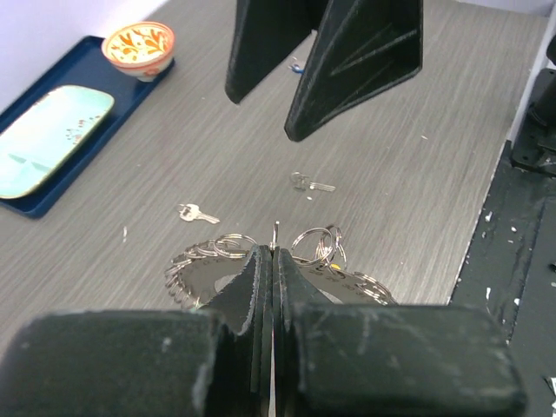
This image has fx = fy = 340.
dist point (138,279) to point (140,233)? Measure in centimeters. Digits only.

6.2

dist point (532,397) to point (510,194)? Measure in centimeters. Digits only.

22.2

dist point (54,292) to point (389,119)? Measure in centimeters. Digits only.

49.1

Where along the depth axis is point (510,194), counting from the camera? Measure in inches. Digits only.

16.1

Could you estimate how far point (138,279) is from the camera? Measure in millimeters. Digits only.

398

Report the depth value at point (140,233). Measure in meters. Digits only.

0.430

